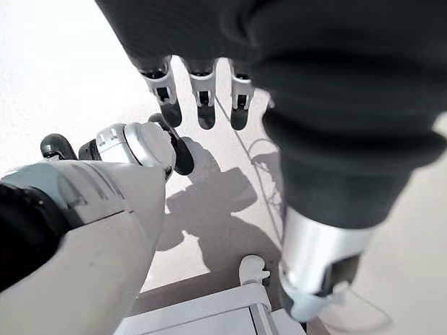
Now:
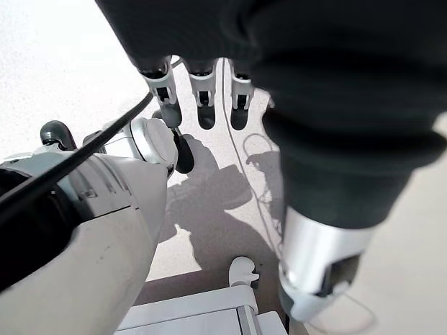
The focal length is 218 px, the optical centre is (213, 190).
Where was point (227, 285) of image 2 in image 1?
[238, 284]
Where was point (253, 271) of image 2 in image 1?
[264, 269]
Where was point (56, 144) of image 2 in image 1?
[56, 156]
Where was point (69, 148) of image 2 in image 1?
[69, 158]
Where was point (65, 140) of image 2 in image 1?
[64, 152]
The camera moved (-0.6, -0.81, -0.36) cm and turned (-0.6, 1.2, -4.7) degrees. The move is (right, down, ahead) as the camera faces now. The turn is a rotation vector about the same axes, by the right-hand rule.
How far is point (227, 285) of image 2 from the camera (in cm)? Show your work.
Same point in image 1: (238, 284)
Lens distortion: small
With the camera's turn undone = (238, 284) rotated by (0.6, -1.2, 4.7) degrees = (226, 283)
Shift in y = 283 - 285 = -2 px, too small to triangulate
Depth ≈ 86.0 cm
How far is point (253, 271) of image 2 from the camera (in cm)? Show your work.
Same point in image 1: (264, 269)
Lens distortion: small
With the camera's turn undone = (264, 269) rotated by (0.6, -1.2, 4.7) degrees = (253, 270)
Shift in y = 270 - 271 = -1 px, too small to triangulate
Depth ≈ 81.3 cm
